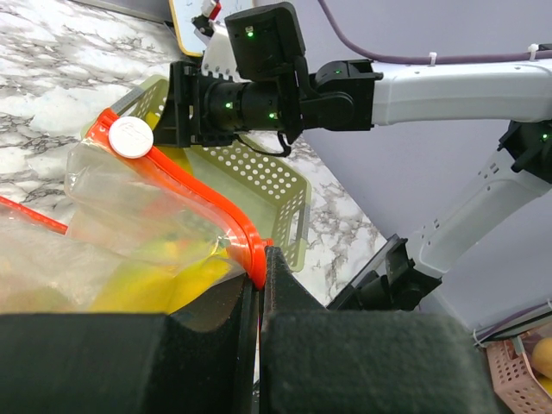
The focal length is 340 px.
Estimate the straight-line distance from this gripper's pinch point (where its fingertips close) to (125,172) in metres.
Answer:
0.065

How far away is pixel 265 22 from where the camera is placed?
0.315 metres

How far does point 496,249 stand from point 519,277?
72 millimetres

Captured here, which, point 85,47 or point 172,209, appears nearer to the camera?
point 172,209

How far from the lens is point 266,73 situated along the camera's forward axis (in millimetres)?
342

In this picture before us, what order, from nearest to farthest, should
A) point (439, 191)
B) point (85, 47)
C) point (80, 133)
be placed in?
point (80, 133) → point (85, 47) → point (439, 191)

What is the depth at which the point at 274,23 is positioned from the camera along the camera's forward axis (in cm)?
31.6

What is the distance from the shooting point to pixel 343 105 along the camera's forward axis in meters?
0.337

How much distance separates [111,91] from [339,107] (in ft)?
1.261

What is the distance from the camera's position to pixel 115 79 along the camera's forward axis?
0.549 meters

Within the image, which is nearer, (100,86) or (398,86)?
(398,86)

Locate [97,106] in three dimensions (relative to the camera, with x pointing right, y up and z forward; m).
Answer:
(-0.267, 0.154, 0.491)

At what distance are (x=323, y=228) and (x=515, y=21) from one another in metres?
0.528

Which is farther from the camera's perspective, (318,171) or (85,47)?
(318,171)

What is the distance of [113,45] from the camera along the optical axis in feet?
1.977

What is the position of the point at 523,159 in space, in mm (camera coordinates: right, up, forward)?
(270, 58, 368)

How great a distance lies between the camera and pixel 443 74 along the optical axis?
0.324 metres

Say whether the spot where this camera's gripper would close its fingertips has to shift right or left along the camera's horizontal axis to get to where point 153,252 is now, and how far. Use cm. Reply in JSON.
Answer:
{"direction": "left", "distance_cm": 4.3}

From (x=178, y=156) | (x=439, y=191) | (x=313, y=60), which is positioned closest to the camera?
(x=178, y=156)

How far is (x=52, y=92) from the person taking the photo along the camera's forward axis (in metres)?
0.455

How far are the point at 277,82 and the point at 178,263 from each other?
269mm

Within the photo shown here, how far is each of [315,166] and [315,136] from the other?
0.128 metres

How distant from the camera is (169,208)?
12.9cm

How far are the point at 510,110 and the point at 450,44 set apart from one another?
446mm

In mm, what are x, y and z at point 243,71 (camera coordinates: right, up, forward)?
(-37, 145, 348)

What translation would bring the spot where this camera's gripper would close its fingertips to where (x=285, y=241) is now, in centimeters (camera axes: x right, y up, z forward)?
(1.6, -2.6, 36.0)

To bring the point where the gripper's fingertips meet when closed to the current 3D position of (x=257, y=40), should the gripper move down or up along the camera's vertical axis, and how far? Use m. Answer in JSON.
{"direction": "up", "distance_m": 0.183}
